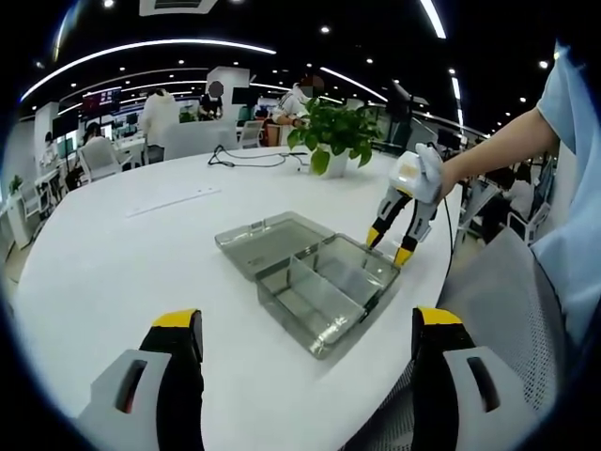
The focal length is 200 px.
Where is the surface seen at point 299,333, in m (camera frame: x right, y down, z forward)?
(-0.007, 0.122, 0.200)

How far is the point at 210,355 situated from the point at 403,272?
1.038 ft

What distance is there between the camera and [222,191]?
0.520 m

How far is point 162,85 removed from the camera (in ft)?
11.262

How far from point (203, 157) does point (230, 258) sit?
2.788ft

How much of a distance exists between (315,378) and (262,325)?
0.278ft

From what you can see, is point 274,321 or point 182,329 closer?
point 182,329

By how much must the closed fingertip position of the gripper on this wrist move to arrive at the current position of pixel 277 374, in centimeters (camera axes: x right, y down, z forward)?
(-3.1, 8.9, 3.7)

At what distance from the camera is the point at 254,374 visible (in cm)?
14.8

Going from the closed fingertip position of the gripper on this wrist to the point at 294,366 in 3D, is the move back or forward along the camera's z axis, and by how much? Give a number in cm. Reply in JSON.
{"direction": "forward", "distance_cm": 4.7}

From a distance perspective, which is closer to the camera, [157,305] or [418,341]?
[418,341]

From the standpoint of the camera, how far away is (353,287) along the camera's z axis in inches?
10.60

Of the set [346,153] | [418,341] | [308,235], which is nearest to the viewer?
[418,341]

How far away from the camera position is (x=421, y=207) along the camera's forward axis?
26.6 centimetres

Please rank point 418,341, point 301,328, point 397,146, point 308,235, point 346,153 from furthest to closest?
point 397,146 > point 346,153 > point 308,235 > point 301,328 > point 418,341

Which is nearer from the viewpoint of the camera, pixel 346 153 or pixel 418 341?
pixel 418 341

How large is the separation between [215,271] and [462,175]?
41.2 centimetres

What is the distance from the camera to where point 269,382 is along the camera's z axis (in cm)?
14.3

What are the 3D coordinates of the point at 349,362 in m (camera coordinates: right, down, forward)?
(0.048, 0.147, 0.171)

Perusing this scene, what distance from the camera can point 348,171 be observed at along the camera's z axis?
0.886 metres

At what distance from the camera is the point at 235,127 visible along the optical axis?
1105 mm

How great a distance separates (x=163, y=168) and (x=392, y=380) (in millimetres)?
998

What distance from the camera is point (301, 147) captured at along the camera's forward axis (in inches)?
50.56

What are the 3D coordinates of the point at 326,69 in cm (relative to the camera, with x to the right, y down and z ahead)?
(54.5, -399.0, 396.3)

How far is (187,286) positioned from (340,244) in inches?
9.37

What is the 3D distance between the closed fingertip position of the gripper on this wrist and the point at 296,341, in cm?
10.2

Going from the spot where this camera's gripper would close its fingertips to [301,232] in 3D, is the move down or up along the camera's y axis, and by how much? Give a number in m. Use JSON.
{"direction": "up", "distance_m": 0.045}
